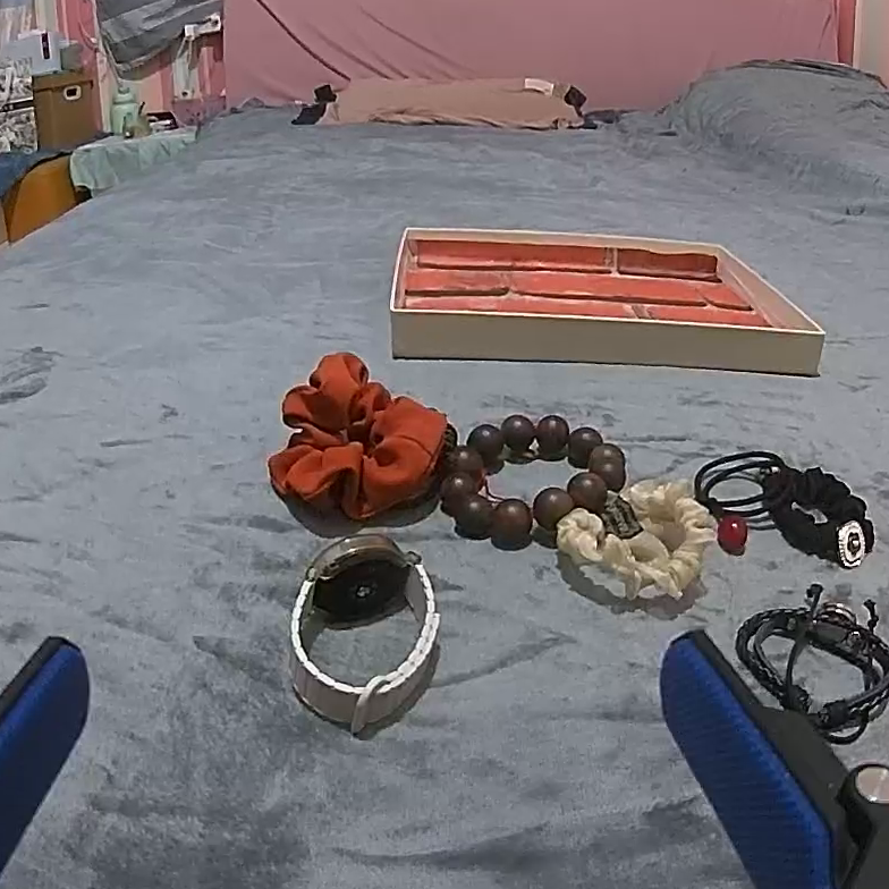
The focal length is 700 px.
Q: If the cream scrunchie at (636, 557) drifted to the left in the image and the watch didn't move, would the two get closer horizontally?
A: yes
Q: If you pan a magnifier downward starting at the photo's top edge, which of the orange scrunchie at (358, 449) or the watch does it pass over first?
A: the orange scrunchie
Q: To make the centring error on the cream scrunchie at (636, 557) worse, should the camera be rotated right or left?
A: left
Q: If you cropped rows off the bottom of the photo one at a time, which of the orange scrunchie at (358, 449) or the watch would disappear first?
A: the watch
